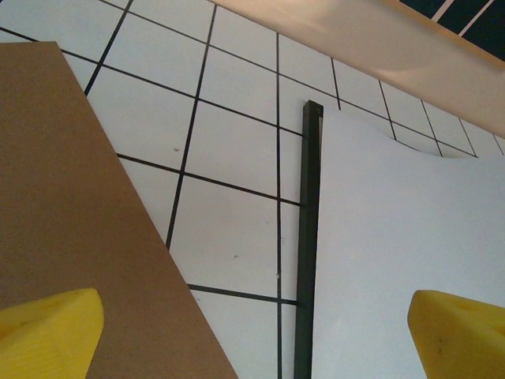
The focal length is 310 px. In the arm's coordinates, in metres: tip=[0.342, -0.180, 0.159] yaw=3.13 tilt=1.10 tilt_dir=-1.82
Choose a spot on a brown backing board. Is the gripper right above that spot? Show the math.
Brown backing board: at (77, 229)
Going straight down, the gripper lands at: (158, 353)
Error right in the picture ≈ -0.071 m
Error up in the picture ≈ 0.076 m
Picture right, in the arm's axes = (cos(yaw), sin(yaw)) = (cos(3.13), sin(3.13)) = (-1.000, 0.012)
Picture up, in the arm's axes = (-sin(yaw), cos(yaw)) = (-0.012, -1.000)
Move = error right × picture right + error up × picture up = -0.071 × (-1.000, 0.012) + 0.076 × (-0.012, -1.000) = (0.070, -0.077) m
New position = tip + move = (0.342, -0.180) + (0.070, -0.077) = (0.412, -0.257) m
Length of the move = √(0.070² + (-0.077)²) = 0.104 m
Lined up (within 0.02 m)? 0.104 ≥ 0.02, so no
